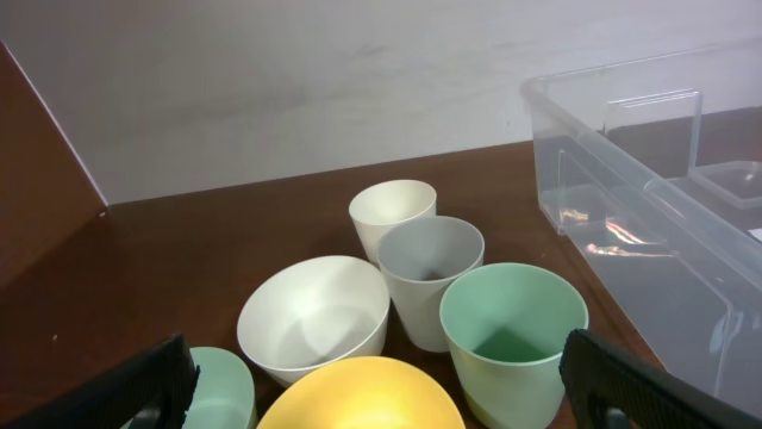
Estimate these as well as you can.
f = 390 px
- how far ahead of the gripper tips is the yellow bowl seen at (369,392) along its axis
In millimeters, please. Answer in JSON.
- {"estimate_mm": 99}
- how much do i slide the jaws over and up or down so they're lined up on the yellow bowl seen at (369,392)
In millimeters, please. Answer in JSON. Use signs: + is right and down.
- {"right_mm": -8, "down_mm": 135}
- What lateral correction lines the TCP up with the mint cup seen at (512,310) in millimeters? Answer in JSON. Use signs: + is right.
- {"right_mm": 86}
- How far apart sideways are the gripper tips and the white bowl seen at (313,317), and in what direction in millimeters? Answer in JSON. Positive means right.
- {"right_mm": -62}
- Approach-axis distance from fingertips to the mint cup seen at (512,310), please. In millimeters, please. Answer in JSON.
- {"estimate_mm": 131}
